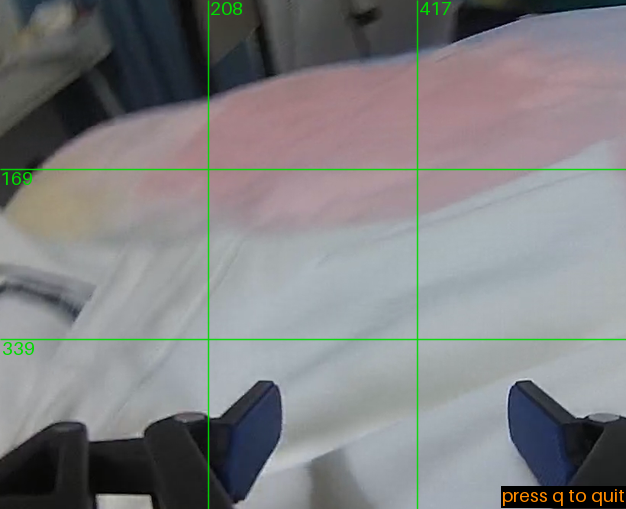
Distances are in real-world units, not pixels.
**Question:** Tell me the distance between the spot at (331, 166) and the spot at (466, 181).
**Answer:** The real-world distance between the spot at (331, 166) and the spot at (466, 181) is approximately 12.2 cm.

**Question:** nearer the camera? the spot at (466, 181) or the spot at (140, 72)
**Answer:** The nearer to the camera, of the spot at (466, 181) and the spot at (140, 72), is the spot at (466, 181).

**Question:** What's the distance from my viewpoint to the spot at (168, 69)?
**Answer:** The spot at (168, 69) lies at roughly 188.1 cm from the camera.

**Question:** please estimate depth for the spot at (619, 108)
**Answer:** Judging by eye, the spot at (619, 108) is 37.4 cm from the camera.

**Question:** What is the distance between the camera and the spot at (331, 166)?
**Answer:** Judging by eye, the spot at (331, 166) is 45.3 cm from the camera.

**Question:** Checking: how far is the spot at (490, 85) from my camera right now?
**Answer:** Measured from the camera, the spot at (490, 85) is 46.0 cm away.

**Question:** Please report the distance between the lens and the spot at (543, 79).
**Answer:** The camera's distance to the spot at (543, 79) comes out to 43.9 cm.

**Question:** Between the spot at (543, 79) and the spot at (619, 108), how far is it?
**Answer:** Measured in 3D, the distance from the spot at (619, 108) to the spot at (543, 79) is 8.3 cm.

